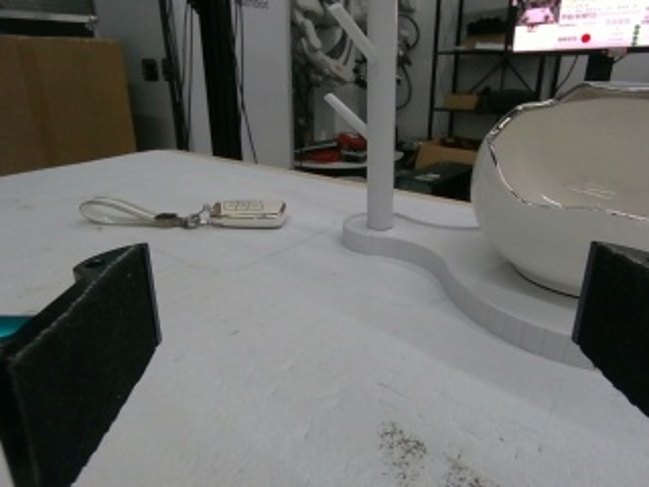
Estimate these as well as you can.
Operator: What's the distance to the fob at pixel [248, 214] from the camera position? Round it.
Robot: Looking through the camera, the fob at pixel [248, 214] is about 39 cm away.
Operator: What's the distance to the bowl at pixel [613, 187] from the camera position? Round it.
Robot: Looking through the camera, the bowl at pixel [613, 187] is about 26 cm away.
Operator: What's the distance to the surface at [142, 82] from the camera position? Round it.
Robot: Looking through the camera, the surface at [142, 82] is about 224 cm away.
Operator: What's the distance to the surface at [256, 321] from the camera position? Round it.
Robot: Looking through the camera, the surface at [256, 321] is about 24 cm away.
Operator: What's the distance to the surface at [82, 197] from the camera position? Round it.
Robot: Looking through the camera, the surface at [82, 197] is about 48 cm away.
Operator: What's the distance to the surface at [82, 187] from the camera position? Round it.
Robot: Looking through the camera, the surface at [82, 187] is about 51 cm away.
